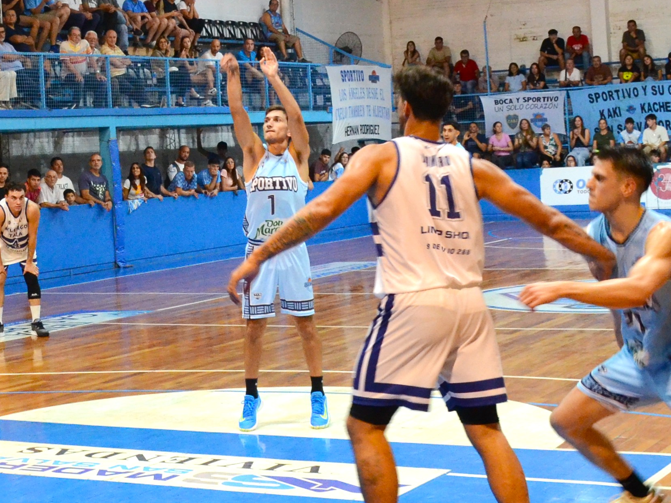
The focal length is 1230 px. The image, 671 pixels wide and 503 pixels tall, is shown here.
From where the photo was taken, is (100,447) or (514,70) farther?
(514,70)

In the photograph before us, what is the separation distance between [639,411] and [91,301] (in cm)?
979

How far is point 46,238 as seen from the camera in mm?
19410

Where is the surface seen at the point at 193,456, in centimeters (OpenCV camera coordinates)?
(-85, 122, 735)

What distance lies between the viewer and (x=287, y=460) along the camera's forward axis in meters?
7.08

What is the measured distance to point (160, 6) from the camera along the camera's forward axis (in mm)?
24991

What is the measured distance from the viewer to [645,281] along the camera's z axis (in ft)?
15.4

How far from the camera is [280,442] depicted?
7.57 metres

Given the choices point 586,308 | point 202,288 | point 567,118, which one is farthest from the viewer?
point 567,118

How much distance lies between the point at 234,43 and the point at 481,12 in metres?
9.14

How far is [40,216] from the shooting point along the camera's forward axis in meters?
19.1

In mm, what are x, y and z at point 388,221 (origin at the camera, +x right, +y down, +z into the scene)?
(202, -115, 4798)

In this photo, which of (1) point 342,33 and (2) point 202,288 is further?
(1) point 342,33

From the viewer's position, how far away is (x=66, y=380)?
33.5 feet

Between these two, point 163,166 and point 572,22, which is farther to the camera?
point 572,22

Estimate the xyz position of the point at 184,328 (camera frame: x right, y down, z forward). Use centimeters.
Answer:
(-164, 84, 1335)

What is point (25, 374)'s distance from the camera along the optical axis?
10.6 meters

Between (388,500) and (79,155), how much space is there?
2081 centimetres

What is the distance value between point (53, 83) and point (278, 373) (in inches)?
463

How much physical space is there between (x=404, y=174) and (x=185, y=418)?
13.7 feet

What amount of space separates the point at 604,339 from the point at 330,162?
16758mm

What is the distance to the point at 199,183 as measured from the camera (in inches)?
915

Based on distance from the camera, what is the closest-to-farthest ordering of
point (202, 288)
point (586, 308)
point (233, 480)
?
point (233, 480)
point (586, 308)
point (202, 288)
